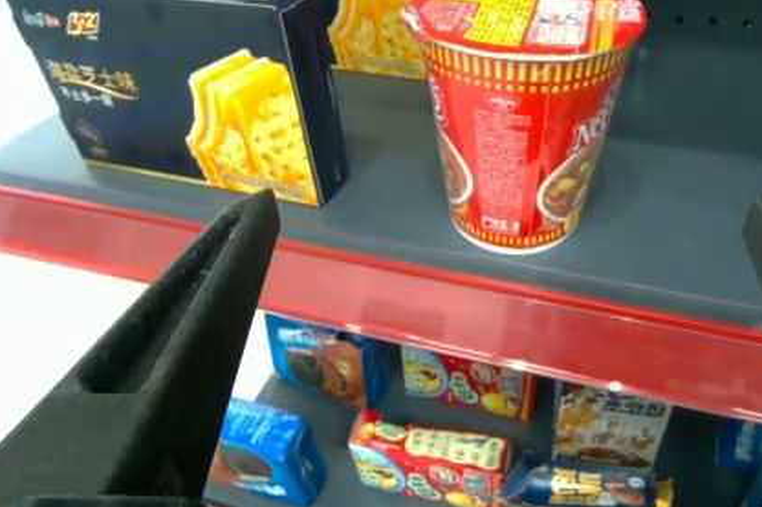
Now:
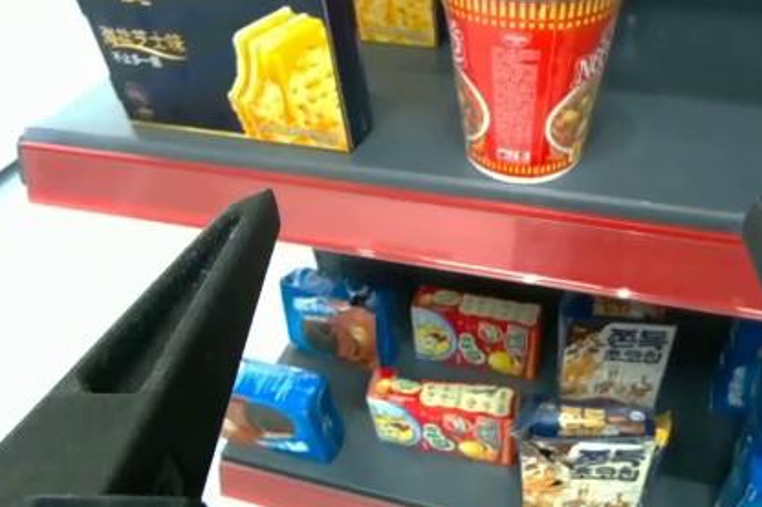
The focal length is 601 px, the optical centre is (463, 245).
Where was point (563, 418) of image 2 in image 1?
[556, 482]
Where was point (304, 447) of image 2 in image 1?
[282, 491]
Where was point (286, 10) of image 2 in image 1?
[245, 52]
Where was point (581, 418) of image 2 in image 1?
[575, 482]
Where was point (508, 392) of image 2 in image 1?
[499, 443]
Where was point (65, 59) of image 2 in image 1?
hidden
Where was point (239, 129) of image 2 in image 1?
[199, 175]
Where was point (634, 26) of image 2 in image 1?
[645, 61]
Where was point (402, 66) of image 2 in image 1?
[387, 103]
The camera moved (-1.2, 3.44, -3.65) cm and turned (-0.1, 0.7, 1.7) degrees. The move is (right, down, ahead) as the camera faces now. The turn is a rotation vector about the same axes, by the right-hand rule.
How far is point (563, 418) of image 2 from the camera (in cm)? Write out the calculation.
Same point in image 1: (556, 482)
Lens distortion: small
With the camera's turn undone = (556, 482) rotated by (0.1, -0.7, -1.7) degrees = (555, 478)
Shift in y = 478 - 418 = 60 px
Pixels from centre = 478 - 245 = 233 px
Depth = (focal length * move down - pixels from centre * move ahead) / shift = (601 * 3.44 - 233 * (-3.65)) / 60 = (2067.44 - (-850.45)) / 60 = 2917.89 / 60 = 48.6 cm
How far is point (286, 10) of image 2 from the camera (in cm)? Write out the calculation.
Same point in image 1: (245, 52)
Lens distortion: small
With the camera's turn undone = (245, 52) rotated by (0.1, -0.7, -1.7) degrees = (231, 57)
Shift in x = 231 - 286 = -55 px
Pixels from centre = 231 - 463 = -232 px
Depth = (focal length * move right - pixels from centre * move ahead) / shift = (601 * (-1.2) - (-232) * (-3.65)) / (-55) = (-721.2 - 846.8) / (-55) = -1568 / (-55) = 28.5 cm
